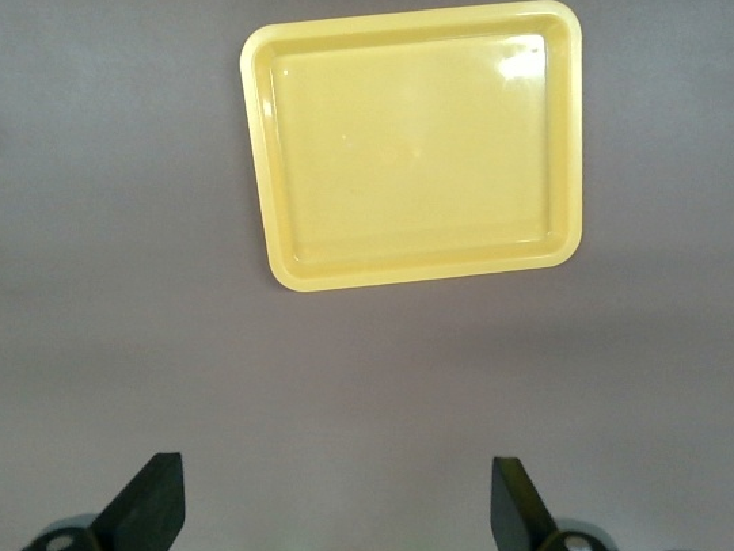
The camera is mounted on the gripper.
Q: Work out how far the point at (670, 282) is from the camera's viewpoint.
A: Somewhere near 59.5 centimetres.
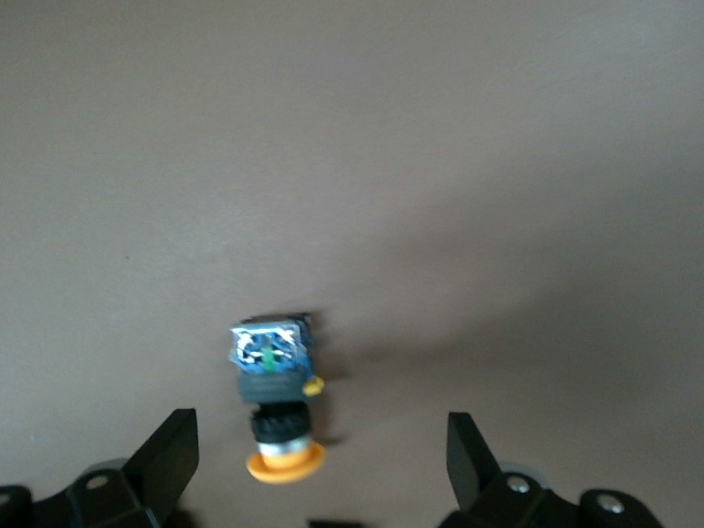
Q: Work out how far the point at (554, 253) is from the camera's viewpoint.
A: Somewhere near 21.6 centimetres.
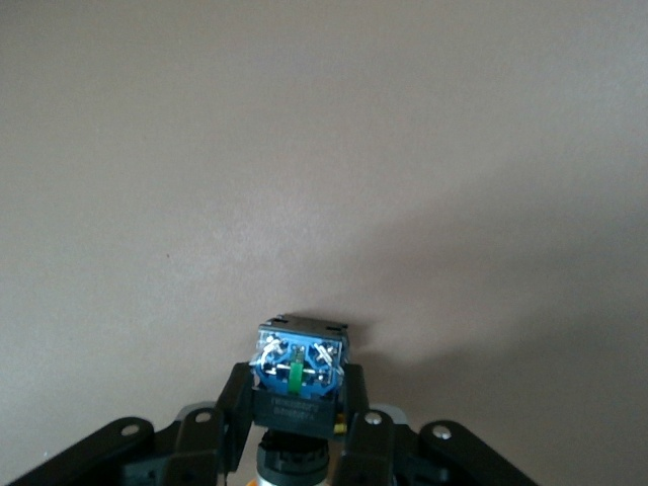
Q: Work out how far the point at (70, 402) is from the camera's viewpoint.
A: Somewhere near 20.0 centimetres.
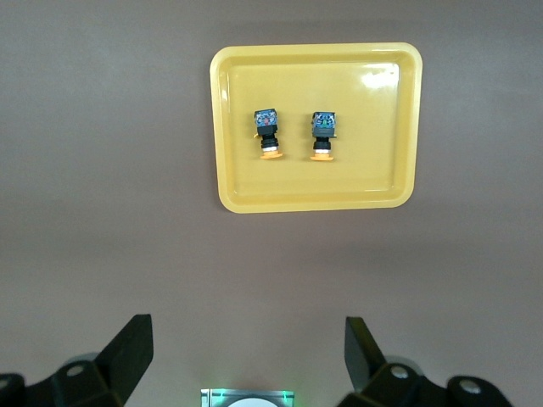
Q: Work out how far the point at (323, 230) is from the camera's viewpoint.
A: Somewhere near 60.2 centimetres.
